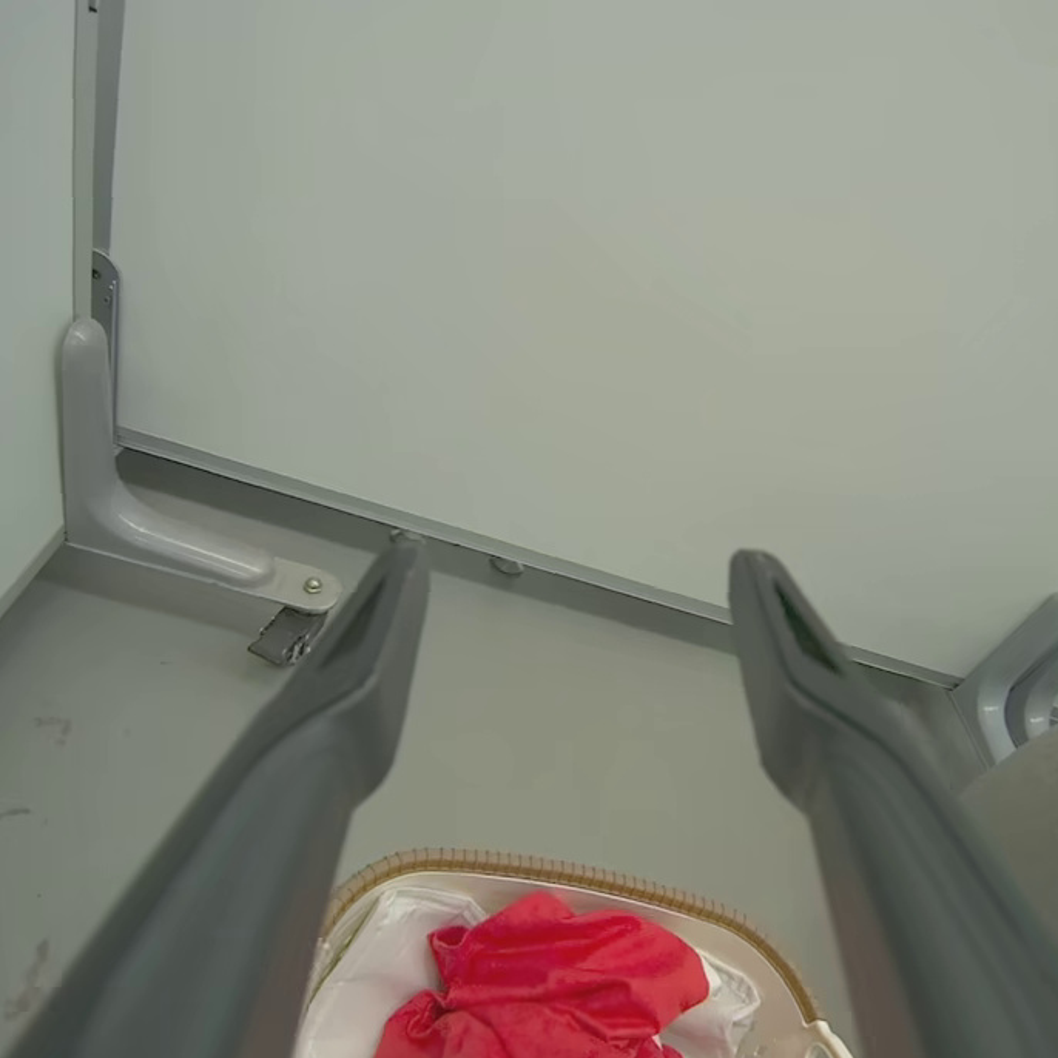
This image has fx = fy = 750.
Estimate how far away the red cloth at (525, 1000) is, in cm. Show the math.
True span ≈ 18.2 cm
Opposite edges: (384, 1031), (701, 963)
Apparent span = sqrt((701 - 384)^2 + (1031 - 963)^2) = 324 px
Distance from the camera = focal length * true span / apparent span = 750 * 18.2 / 324 = 42.1 cm
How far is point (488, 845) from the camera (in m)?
0.59
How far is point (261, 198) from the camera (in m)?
0.55
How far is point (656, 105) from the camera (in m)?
0.51
